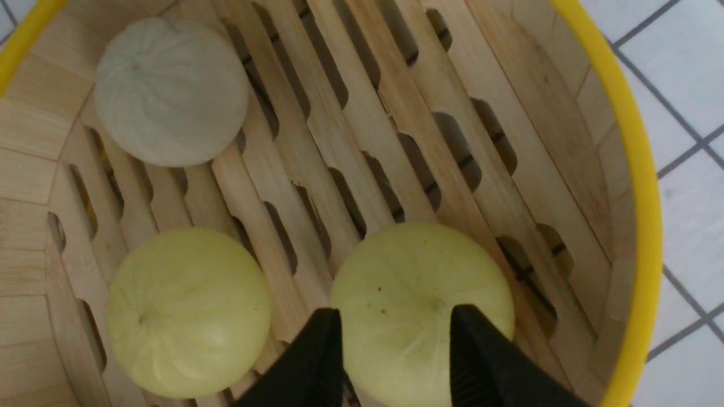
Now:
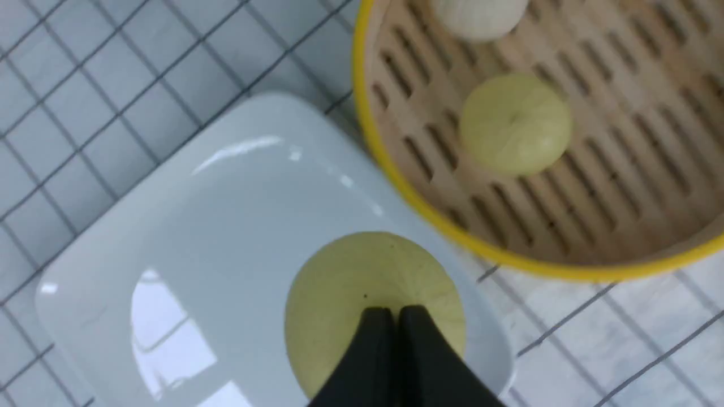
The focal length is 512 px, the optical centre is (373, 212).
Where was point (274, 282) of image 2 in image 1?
out of view
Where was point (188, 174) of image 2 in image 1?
out of view
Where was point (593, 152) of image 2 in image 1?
hidden
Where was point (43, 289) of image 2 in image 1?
out of view
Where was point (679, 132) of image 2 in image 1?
hidden
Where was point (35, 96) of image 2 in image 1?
out of view
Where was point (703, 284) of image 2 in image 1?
out of view
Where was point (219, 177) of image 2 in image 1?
out of view
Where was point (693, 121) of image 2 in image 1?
hidden
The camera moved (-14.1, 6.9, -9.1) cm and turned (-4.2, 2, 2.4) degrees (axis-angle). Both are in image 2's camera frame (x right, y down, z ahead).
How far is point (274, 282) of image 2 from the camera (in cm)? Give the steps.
In image 1: out of view, so can't triangulate
Depth by eye ≈ 33.1 cm
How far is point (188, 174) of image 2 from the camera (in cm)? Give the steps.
In image 1: out of view, so can't triangulate
Depth by eye ≈ 34.1 cm
